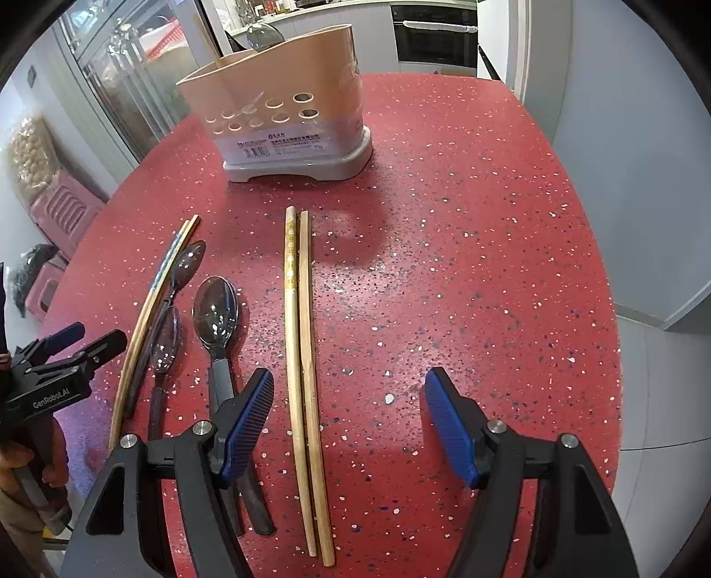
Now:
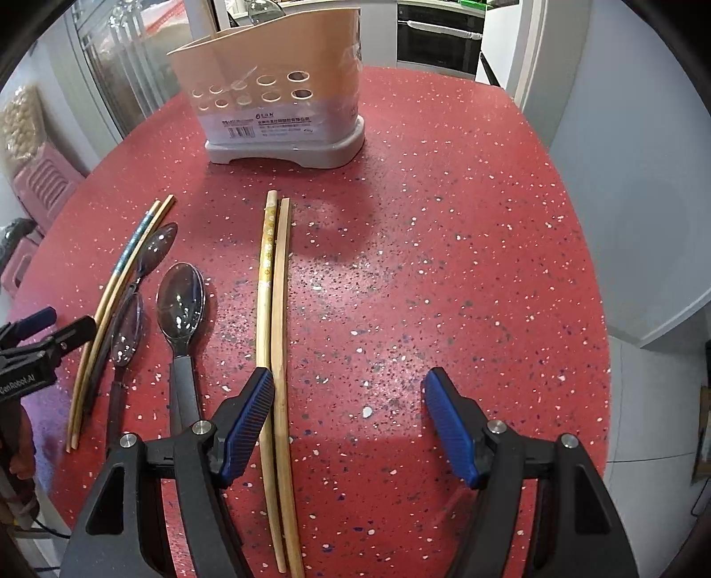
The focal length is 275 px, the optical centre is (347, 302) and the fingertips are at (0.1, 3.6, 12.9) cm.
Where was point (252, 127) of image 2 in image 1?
[266, 147]
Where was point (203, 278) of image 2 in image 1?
[235, 289]
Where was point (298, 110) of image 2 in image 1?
[307, 128]
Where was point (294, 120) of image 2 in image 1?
[304, 138]
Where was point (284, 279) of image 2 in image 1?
[308, 285]
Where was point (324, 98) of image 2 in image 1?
[329, 116]
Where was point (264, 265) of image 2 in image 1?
[287, 275]
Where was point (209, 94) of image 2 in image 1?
[222, 118]
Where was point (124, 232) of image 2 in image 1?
[154, 252]
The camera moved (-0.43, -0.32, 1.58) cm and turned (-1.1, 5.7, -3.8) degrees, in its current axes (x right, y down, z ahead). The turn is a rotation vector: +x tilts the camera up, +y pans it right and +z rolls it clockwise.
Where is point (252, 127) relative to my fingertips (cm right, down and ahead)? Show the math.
Match in image 1: (266, 147)
Lens distortion: too large to triangulate
Estimated depth ~ 17.5 cm
Right of the camera ~ -7.6 cm
Down from the camera ~ -13.9 cm
From the fingertips = (right, down, depth) - fingertips = (-7.6, -13.9, 17.5) - (0.1, 3.6, 12.9) = (-7.7, -17.5, 4.6) cm
Would closing now pinch that exact spot? no
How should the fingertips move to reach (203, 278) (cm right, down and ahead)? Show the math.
Match in image 1: (235, 289)
Lens distortion: too large to triangulate
Estimated depth ~ 16.2 cm
Right of the camera ~ -9.5 cm
Down from the camera ~ -1.6 cm
From the fingertips = (right, down, depth) - fingertips = (-9.5, -1.6, 16.2) - (0.1, 3.6, 12.9) = (-9.6, -5.2, 3.3) cm
Would closing now pinch that exact spot? no
